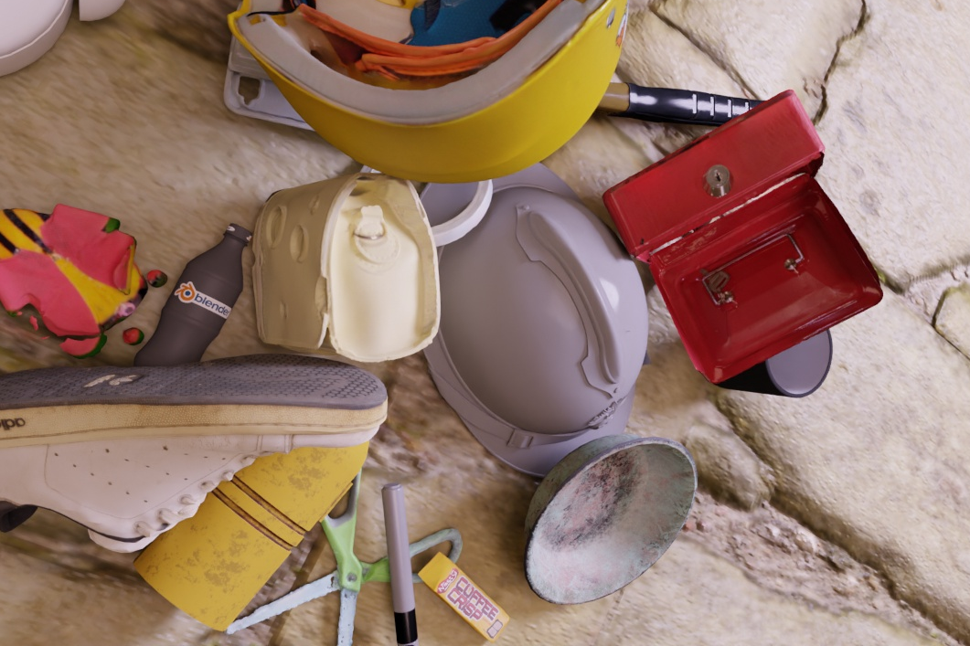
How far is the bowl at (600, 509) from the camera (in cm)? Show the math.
Endpoints: (525, 516), (687, 516)
True size ~ 12.5 cm
Size in the image = 687 - 525 = 162 px
Focal length ~ 840 px
Distance from the camera = focal length * true size / size in the image = 840 * 12.5 / 162 = 64.8 cm
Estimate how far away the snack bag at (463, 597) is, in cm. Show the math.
Endpoints: (428, 562), (501, 630)
True size ~ 7.4 cm
Size in the image = sqrt((501 - 428)**2 + (630 - 562)**2) = 100 px
Distance from the camera = focal length * true size / size in the image = 840 * 7.4 / 100 = 62.2 cm
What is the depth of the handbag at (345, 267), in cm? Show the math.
Endpoints: (356, 172), (356, 361)
True size ~ 11.8 cm
Size in the image = 361 - 172 = 189 px
Distance from the camera = focal length * true size / size in the image = 840 * 11.8 / 189 = 52.4 cm
